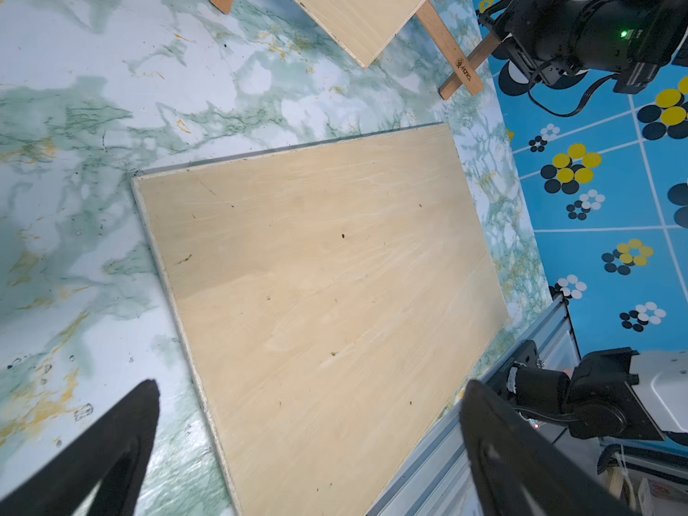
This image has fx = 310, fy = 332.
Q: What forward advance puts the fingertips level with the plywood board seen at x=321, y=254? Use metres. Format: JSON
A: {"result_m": 0.184}
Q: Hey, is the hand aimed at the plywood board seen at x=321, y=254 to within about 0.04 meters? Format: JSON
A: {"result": false}
